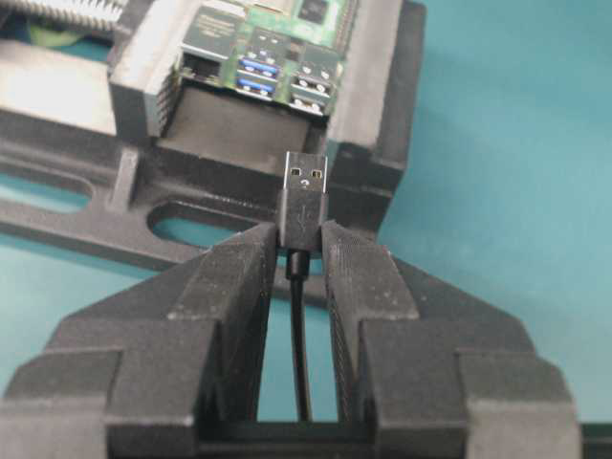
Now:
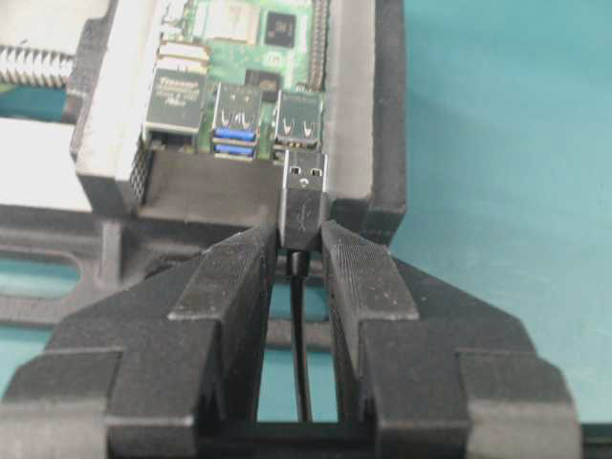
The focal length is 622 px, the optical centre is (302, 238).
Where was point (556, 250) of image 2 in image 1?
[553, 255]
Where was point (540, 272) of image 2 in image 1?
[537, 271]
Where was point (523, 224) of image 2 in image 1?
[523, 228]
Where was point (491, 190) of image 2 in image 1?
[495, 196]
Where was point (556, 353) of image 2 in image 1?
[546, 344]
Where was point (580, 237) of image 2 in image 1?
[578, 248]
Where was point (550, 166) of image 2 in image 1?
[553, 184]
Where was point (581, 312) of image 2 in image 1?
[574, 312]
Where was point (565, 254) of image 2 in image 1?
[562, 260]
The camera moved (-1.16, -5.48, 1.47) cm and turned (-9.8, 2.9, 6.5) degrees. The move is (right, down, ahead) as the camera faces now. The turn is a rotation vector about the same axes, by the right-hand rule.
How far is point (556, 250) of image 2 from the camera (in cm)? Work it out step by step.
Match in image 1: (553, 255)
Lens distortion: small
With the camera's turn undone = (553, 255) rotated by (9.8, -2.9, -6.5) degrees = (515, 122)
Parallax in y = 122 - 250 = -128 px
Pixels from centre = 122 - 238 = -116 px
Depth = (focal length * move down - pixels from centre * move ahead) / parallax = (622 * (-5.48) - (-116) * 1.47) / (-128) = (-3408.56 - (-170.52)) / (-128) = -3238.04 / (-128) = 25.3 cm
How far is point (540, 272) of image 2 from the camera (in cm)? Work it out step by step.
Match in image 1: (537, 271)
Lens distortion: small
With the camera's turn undone = (537, 271) rotated by (9.8, -2.9, -6.5) degrees = (500, 140)
Parallax in y = 140 - 272 = -132 px
Pixels from centre = 140 - 238 = -98 px
Depth = (focal length * move down - pixels from centre * move ahead) / parallax = (622 * (-5.48) - (-98) * 1.47) / (-132) = (-3408.56 - (-144.06)) / (-132) = -3264.5 / (-132) = 24.7 cm
